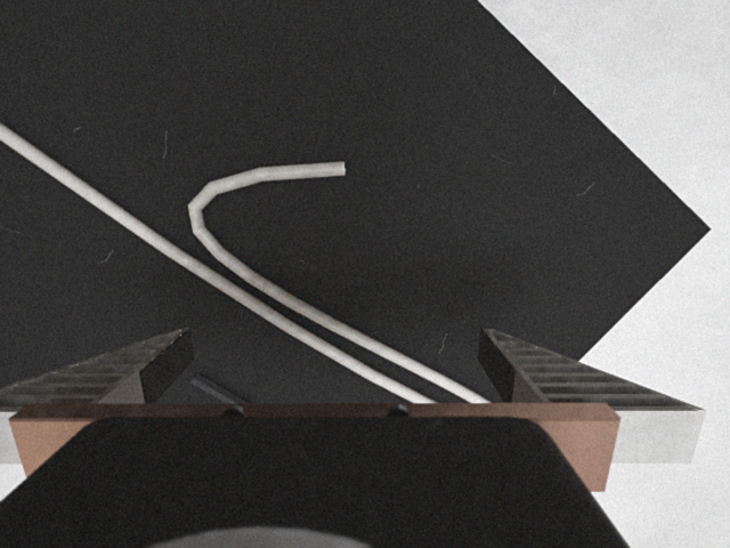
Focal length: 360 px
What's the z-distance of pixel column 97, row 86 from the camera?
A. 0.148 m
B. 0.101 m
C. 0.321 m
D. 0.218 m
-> A
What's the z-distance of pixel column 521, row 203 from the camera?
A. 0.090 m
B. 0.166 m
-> B
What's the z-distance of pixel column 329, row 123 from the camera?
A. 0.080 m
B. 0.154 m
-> B
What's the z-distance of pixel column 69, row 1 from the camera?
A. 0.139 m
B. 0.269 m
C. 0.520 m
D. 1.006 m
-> A
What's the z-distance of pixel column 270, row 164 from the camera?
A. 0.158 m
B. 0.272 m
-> A
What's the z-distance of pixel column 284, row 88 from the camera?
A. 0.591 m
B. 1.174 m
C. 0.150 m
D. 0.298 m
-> C
